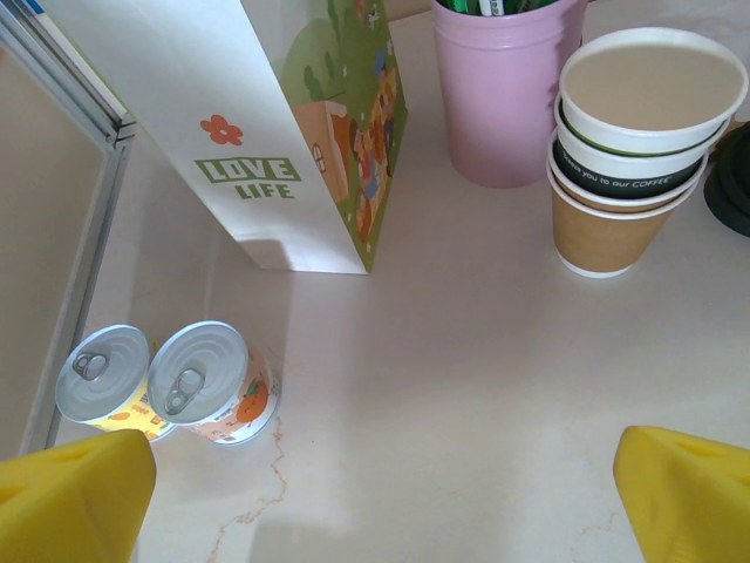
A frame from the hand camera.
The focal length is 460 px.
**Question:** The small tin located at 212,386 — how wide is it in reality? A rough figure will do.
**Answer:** 4 inches.

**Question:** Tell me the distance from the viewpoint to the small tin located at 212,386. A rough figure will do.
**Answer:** 12 inches.

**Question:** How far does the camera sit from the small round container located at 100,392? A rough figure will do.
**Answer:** 13 inches.

